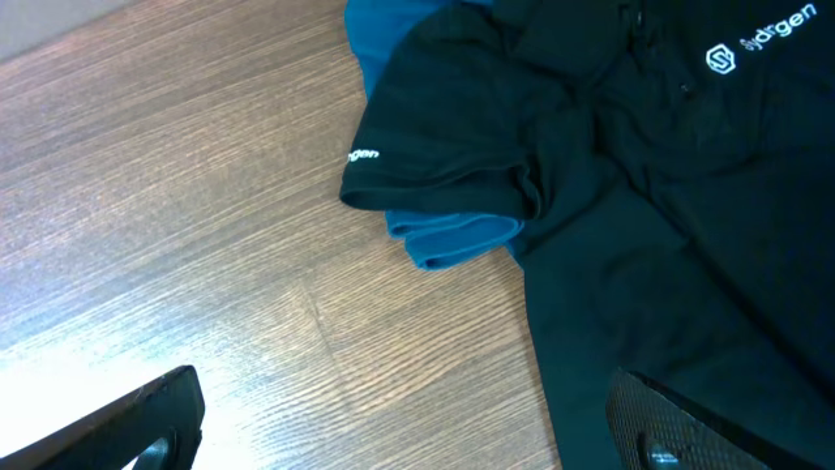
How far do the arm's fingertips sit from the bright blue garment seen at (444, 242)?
About 7.1 inches from the bright blue garment seen at (444, 242).
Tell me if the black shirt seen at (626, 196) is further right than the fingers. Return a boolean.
True
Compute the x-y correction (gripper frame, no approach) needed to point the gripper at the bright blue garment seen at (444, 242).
To line the gripper up with the bright blue garment seen at (444, 242) in its own frame, it should move 0.7 inches right and 1.8 inches down.
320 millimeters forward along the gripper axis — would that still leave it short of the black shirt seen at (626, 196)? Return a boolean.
False
